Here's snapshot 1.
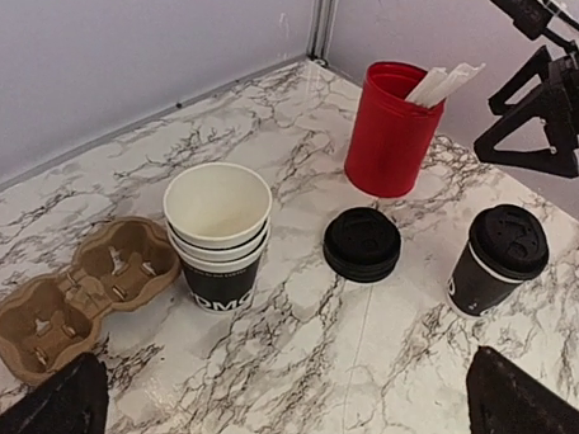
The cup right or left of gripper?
right
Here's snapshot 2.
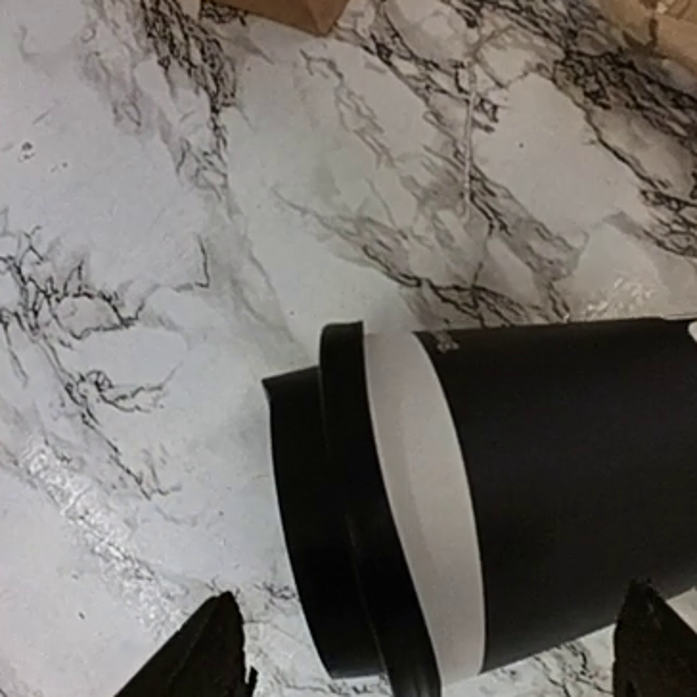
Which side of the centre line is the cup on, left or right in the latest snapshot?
right
